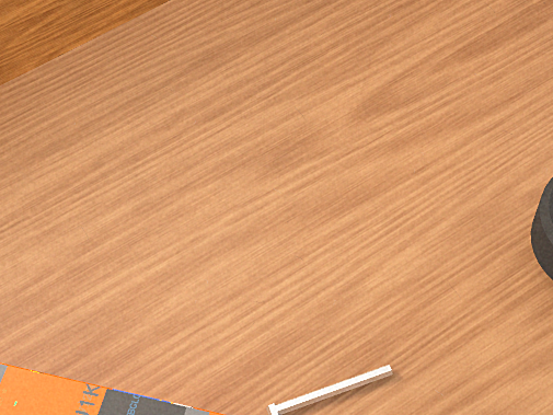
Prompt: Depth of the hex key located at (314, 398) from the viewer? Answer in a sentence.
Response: The scene depth at the hex key located at (314, 398) is 47.4 cm.

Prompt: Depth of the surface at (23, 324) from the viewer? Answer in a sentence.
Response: The scene depth at the surface at (23, 324) is 51.1 cm.

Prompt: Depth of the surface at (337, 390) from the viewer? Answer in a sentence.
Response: The scene depth at the surface at (337, 390) is 47.6 cm.

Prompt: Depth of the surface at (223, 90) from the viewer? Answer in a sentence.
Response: The scene depth at the surface at (223, 90) is 59.1 cm.

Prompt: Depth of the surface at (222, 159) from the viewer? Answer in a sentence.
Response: The scene depth at the surface at (222, 159) is 56.2 cm.

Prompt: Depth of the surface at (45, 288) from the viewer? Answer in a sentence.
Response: The scene depth at the surface at (45, 288) is 52.2 cm.

